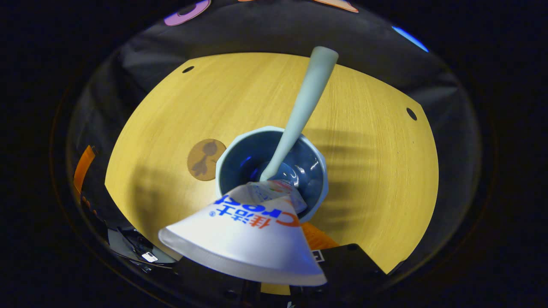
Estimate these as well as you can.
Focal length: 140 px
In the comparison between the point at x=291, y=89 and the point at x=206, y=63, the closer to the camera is the point at x=291, y=89.
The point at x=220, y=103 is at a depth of 28.1 centimeters.
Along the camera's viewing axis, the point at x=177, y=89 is 32.2 centimeters out.
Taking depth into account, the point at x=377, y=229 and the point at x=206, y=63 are 78.3 centimeters apart.
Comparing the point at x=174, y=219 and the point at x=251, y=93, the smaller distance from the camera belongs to the point at x=174, y=219.
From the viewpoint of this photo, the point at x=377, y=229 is 17.2 centimeters away.
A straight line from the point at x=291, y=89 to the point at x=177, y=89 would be 38.6 centimeters long.
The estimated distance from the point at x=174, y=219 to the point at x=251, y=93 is 35.6 centimeters.
